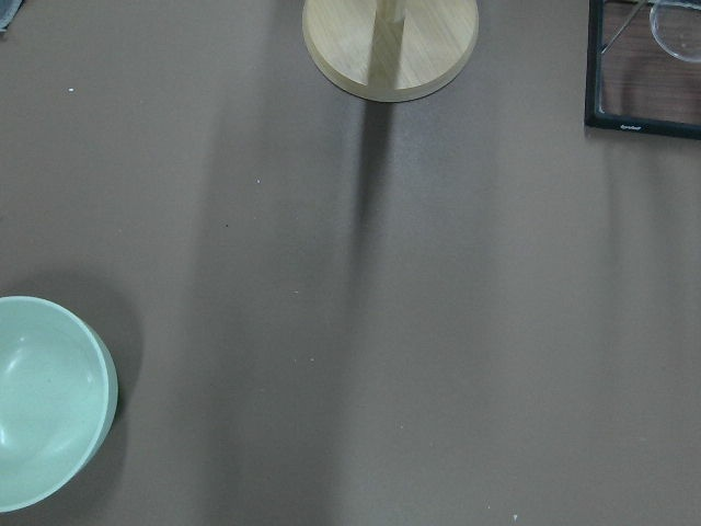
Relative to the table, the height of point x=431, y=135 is 0.0 centimeters.
